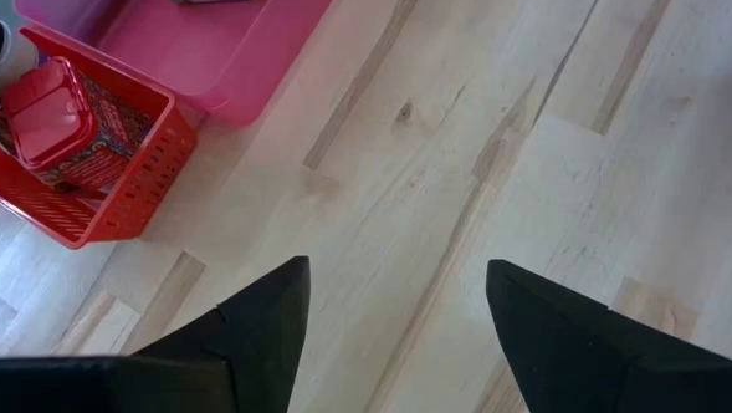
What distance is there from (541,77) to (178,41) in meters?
0.291

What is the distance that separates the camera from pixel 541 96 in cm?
27.9

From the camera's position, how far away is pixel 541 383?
81 mm

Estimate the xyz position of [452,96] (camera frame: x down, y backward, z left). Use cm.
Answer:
(-7.9, -28.9, -6.2)

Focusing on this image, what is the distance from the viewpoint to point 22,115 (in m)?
0.233

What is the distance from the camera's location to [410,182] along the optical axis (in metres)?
0.277

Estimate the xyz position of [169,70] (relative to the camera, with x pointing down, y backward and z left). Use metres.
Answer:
(-0.113, -0.329, 0.163)

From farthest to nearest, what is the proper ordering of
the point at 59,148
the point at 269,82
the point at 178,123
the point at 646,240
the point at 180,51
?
the point at 180,51
the point at 269,82
the point at 178,123
the point at 646,240
the point at 59,148

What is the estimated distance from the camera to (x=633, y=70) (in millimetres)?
275

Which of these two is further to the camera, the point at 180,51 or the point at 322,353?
the point at 180,51

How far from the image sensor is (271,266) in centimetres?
27.6

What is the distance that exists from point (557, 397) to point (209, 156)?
0.286m

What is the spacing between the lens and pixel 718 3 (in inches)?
10.95

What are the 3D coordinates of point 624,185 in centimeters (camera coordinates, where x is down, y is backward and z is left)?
(-1.3, -25.7, -16.5)

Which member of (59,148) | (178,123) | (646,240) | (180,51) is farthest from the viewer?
(180,51)

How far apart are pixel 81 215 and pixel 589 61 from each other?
0.376m

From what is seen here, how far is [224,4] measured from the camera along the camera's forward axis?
338 millimetres

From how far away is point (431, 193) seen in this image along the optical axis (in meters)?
0.273

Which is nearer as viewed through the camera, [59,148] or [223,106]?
[59,148]

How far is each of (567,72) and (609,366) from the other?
10.61 inches

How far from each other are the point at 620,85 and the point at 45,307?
440 millimetres

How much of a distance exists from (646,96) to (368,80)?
191 millimetres

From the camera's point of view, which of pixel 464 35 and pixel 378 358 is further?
pixel 464 35
